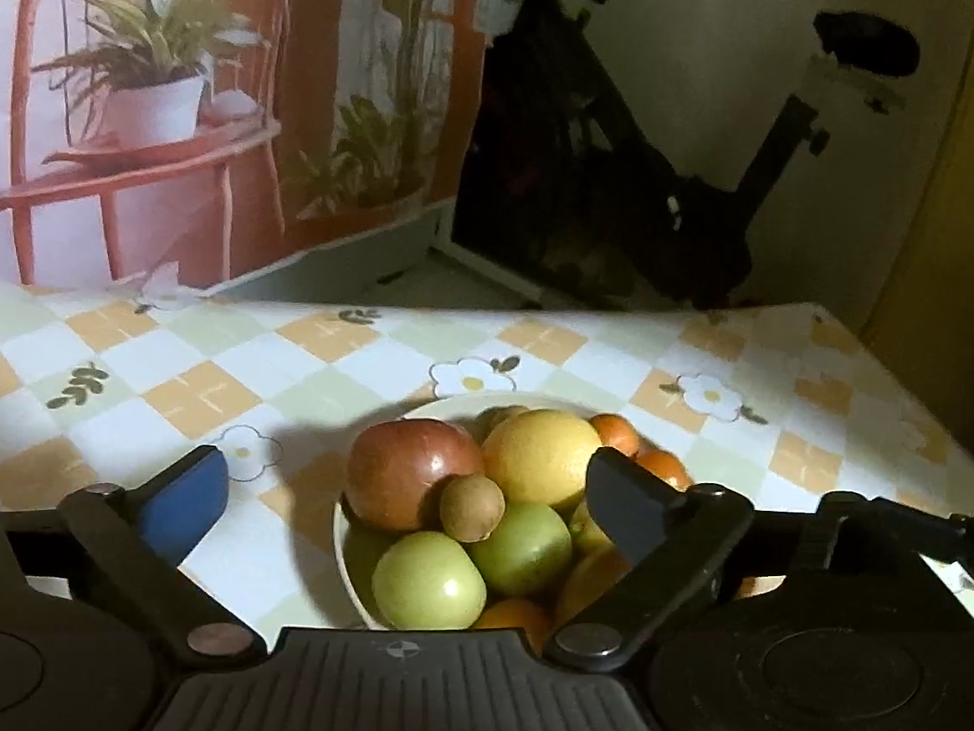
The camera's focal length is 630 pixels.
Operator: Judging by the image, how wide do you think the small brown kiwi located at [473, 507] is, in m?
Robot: About 0.028 m.
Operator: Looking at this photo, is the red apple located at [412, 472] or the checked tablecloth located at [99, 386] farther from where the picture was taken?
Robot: The checked tablecloth.
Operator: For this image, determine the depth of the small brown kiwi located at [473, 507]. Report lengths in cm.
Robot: About 24.8 cm.
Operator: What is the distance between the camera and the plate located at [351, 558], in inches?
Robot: About 10.4 in.
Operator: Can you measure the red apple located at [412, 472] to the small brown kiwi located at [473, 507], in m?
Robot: About 0.031 m.
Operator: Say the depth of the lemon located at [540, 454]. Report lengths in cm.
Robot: About 28.8 cm.
